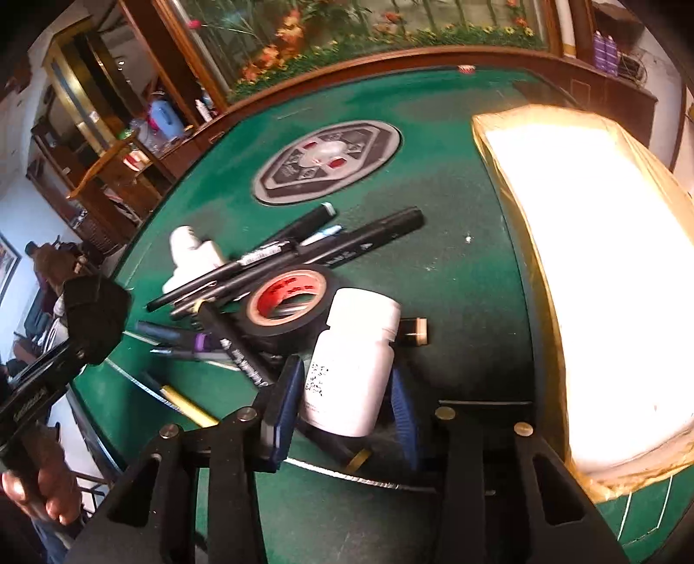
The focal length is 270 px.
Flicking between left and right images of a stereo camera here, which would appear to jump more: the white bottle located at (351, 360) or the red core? the white bottle
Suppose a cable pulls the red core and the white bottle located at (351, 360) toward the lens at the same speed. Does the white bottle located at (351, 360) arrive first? yes
